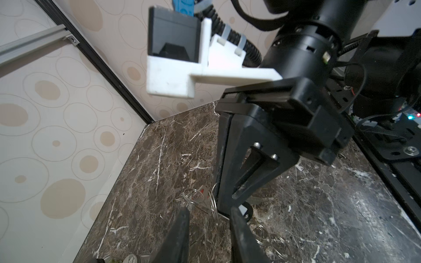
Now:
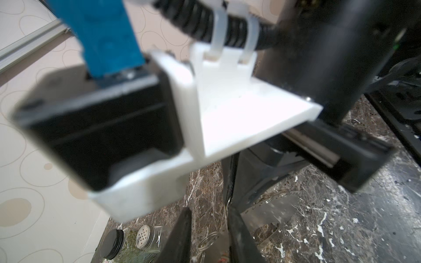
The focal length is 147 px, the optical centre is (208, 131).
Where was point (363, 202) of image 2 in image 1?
[353, 236]
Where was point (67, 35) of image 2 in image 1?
[64, 42]
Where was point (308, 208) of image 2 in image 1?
[301, 240]
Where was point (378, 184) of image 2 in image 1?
[365, 219]
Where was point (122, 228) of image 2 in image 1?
[100, 255]
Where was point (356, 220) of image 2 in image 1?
[347, 255]
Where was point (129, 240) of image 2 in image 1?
out of view
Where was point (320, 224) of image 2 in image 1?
[314, 258]
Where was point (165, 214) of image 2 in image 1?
[151, 239]
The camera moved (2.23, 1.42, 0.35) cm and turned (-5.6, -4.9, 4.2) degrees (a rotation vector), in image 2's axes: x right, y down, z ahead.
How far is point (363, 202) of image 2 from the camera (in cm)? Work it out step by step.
In image 1: (353, 236)
Lens distortion: small, but non-square pixels can throw off triangulation
Depth ≈ 20.0 cm
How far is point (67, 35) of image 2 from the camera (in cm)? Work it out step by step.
In image 1: (64, 42)
Lens distortion: small, but non-square pixels can throw off triangulation
Depth ≈ 53.6 cm
